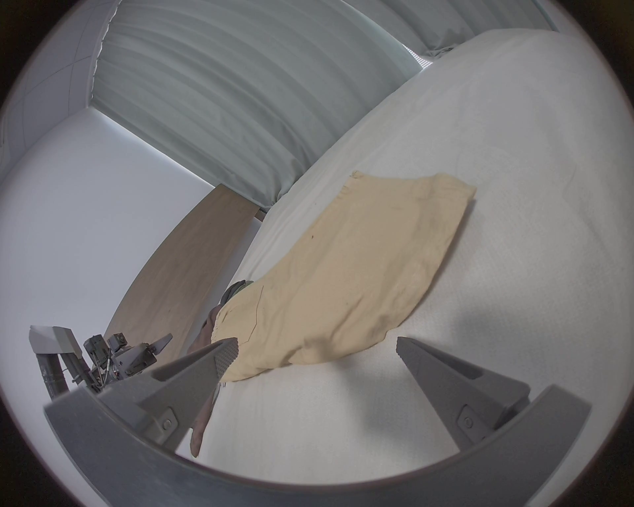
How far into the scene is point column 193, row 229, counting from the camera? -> 37.2 in.
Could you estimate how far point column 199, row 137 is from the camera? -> 36.6 in.
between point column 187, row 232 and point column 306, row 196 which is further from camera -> Point column 187, row 232.
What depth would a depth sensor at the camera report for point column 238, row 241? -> 43.8 in.
